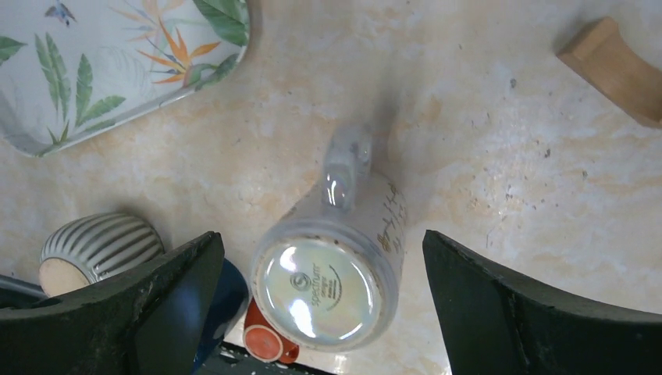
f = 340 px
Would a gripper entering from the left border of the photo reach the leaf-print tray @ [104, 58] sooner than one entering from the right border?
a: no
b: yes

b: yes

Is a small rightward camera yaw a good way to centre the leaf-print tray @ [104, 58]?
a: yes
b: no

b: no

